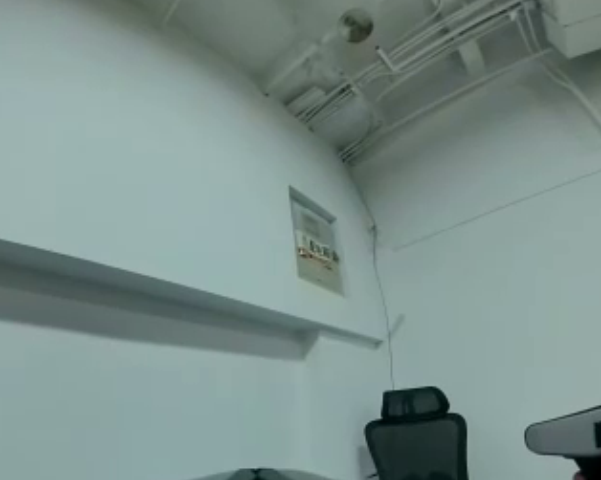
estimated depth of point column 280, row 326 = 128 centimeters.
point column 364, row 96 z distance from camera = 208 centimeters.
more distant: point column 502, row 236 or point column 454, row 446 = Point column 502, row 236.
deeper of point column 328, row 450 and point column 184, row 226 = Point column 328, row 450.
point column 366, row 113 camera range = 225 centimeters.
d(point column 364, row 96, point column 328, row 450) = 220 centimeters.
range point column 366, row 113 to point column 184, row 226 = 184 centimeters.
